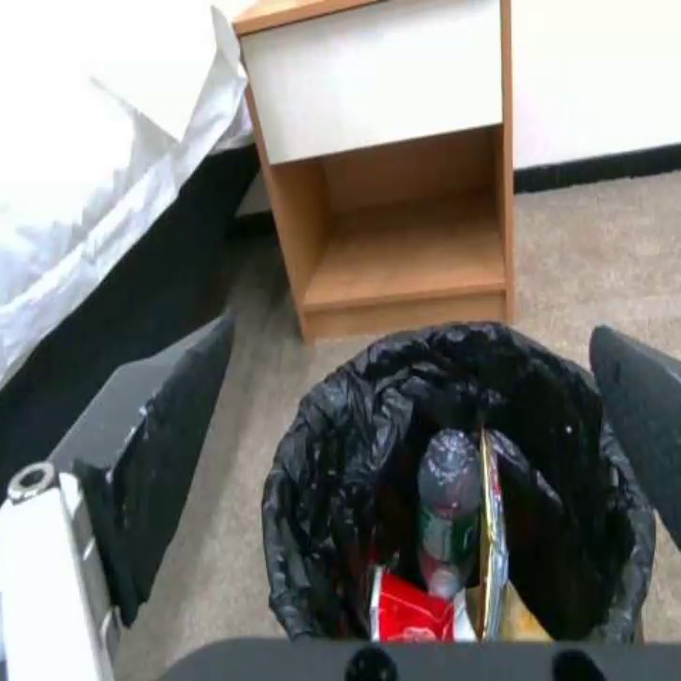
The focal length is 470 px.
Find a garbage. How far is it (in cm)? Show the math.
Location: (447, 557)
Opposite edges: (418, 514), (481, 514)
Apparent size = 481 - 418 = 63 px
Physical size ≈ 5.5 cm
Depth = focal length × physical size / apparent size = 470 × 5.5 / 63 = 41.0 cm
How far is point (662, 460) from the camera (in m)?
0.108
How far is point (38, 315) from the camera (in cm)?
36.7
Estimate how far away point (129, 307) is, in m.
0.568
